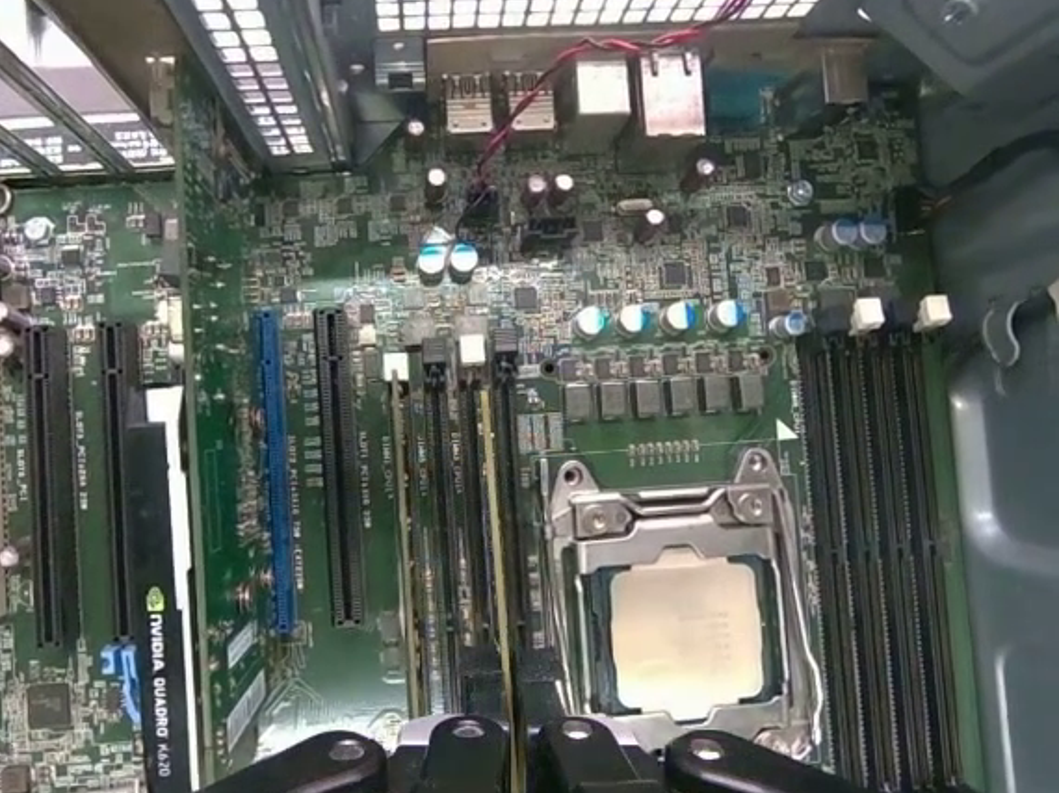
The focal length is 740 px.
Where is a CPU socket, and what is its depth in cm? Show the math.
Pixel: (673, 634)
Endpoints: (549, 617), (803, 602)
Size in the image = √((803 - 549)² + (617 - 602)²) = 254 px
Actual size ≈ 7.5 cm
Distance = focal length × actual size / size in the image = 740 × 7.5 / 254 = 21.9 cm
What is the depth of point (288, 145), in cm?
20.1
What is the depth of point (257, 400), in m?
0.195
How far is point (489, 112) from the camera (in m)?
0.209
